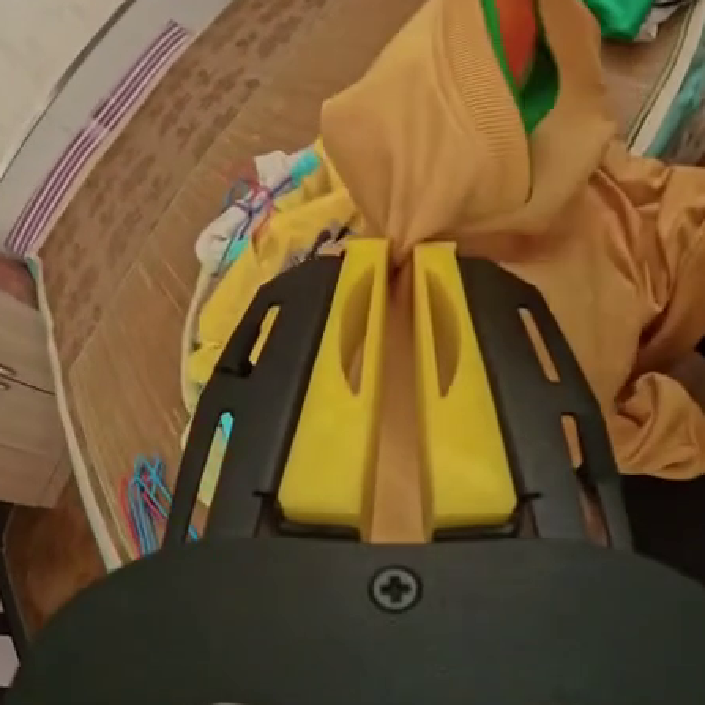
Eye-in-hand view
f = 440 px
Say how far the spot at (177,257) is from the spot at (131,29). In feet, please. Around 4 feet.
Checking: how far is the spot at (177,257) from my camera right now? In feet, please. That's 3 feet.
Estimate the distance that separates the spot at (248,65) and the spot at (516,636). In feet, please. 5 feet or so.
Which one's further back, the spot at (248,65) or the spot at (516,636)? the spot at (248,65)
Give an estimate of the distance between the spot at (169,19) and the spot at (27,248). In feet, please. About 4 feet apart.
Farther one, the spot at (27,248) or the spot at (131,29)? The spot at (27,248) is further away.
